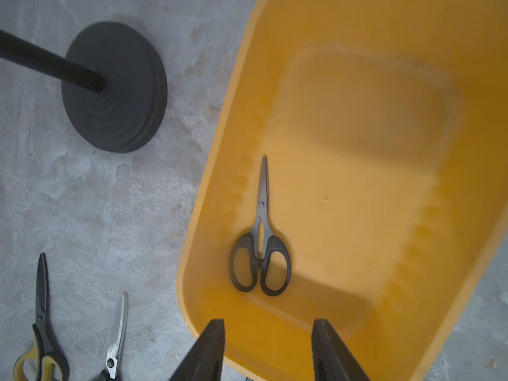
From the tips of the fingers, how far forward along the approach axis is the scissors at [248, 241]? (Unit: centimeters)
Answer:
10.9 cm.
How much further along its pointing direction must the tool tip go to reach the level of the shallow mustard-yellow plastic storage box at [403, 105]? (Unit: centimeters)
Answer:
12.7 cm.
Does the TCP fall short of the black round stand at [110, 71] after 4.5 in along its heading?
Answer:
Yes.
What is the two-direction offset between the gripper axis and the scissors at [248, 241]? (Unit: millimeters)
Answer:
Left 20 mm / down 34 mm.
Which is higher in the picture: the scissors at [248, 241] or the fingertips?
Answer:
The scissors at [248, 241].
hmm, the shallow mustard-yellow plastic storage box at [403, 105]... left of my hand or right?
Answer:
Right.
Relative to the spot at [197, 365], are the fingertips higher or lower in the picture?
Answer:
Higher.
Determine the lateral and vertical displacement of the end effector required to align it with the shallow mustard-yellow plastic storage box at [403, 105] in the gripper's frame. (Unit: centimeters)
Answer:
Right 10.7 cm / up 7.7 cm.
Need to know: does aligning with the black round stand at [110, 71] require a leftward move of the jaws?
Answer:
Yes.
